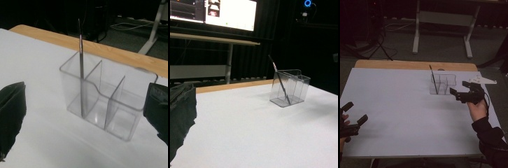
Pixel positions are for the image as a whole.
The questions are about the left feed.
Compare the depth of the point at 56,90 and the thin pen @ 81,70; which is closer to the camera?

the thin pen @ 81,70

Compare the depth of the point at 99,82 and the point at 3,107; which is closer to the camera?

the point at 3,107

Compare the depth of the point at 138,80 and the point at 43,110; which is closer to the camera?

the point at 138,80

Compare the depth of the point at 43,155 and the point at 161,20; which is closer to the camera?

the point at 43,155

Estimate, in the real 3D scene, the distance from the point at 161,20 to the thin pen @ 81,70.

about 198.8 centimeters

